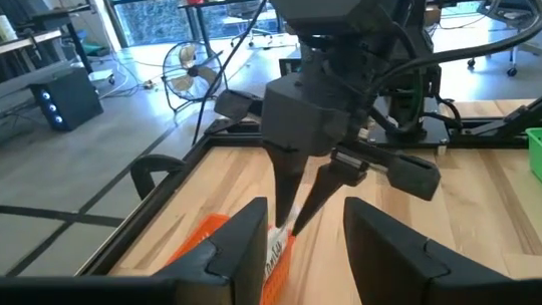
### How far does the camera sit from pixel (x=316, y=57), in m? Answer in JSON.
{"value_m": 0.226}

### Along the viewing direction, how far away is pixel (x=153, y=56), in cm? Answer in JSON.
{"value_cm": 460.6}

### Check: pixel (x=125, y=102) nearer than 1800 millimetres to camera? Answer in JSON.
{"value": false}

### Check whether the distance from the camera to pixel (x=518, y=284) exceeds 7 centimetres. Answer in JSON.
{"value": false}

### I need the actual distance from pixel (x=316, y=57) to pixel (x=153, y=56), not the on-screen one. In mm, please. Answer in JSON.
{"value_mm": 4865}

